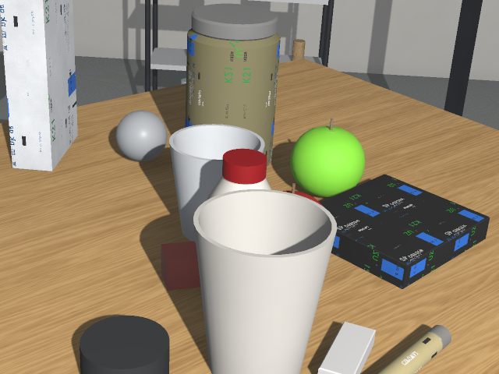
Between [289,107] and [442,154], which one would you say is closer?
[442,154]

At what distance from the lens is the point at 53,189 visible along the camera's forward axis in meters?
0.735

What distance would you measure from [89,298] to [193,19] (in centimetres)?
28.0

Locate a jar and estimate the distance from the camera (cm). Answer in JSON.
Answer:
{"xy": [233, 68], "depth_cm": 72.5}

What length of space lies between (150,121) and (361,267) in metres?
0.256

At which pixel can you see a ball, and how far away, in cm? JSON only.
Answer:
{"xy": [141, 135], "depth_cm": 76.9}

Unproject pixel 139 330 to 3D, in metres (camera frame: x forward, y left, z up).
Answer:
(0.510, 0.068, -0.089)

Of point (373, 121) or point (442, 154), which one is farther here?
point (373, 121)

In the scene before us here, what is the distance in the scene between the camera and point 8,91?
73.6 centimetres

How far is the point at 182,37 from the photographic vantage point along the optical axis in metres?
3.069

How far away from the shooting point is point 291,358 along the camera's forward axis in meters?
0.495

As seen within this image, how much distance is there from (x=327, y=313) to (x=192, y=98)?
0.266m

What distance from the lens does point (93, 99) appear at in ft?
8.857

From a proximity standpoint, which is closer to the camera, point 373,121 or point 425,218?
point 425,218

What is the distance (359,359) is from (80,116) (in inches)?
19.37

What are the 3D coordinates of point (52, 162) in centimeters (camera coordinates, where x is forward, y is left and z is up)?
(76.6, 18.2, 2.3)

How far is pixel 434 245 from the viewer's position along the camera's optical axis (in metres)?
0.636

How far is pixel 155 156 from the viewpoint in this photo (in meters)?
0.789

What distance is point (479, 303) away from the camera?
606 mm
